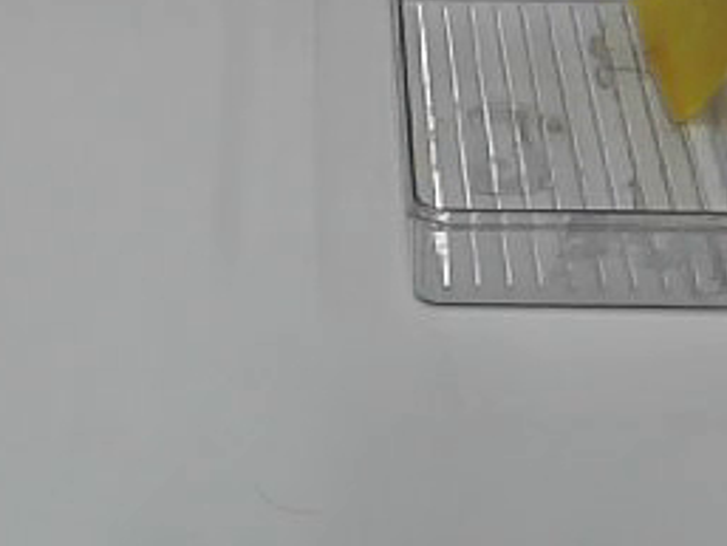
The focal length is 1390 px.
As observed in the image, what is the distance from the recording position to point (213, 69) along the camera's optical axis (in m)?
0.56

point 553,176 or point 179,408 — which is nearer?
point 179,408

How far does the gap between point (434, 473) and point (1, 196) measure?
7.48 inches

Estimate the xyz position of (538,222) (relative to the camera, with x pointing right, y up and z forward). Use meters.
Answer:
(0.056, 0.016, 0.452)

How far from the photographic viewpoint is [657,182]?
0.53 m

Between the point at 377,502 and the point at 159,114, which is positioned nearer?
the point at 377,502

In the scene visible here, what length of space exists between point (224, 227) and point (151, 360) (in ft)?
0.22

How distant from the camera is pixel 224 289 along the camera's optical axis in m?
0.48

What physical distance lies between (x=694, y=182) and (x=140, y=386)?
224 mm

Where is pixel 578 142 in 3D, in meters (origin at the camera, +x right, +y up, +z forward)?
(0.082, 0.050, 0.541)

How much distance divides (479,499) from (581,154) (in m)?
0.17

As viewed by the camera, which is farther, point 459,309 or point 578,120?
point 578,120

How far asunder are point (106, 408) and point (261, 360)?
53 mm

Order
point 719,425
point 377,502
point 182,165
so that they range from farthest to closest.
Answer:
1. point 182,165
2. point 719,425
3. point 377,502

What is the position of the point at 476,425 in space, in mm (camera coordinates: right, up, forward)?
(36, -49, 446)

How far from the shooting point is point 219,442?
434mm

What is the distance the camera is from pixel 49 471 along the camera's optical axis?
1.387 feet

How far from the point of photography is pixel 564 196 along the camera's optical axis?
520mm

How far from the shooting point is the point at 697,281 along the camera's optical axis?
0.48 m

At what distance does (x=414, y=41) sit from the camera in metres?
0.58

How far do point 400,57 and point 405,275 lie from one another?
0.09m

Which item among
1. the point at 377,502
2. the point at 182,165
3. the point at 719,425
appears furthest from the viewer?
the point at 182,165

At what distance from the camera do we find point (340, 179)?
519mm
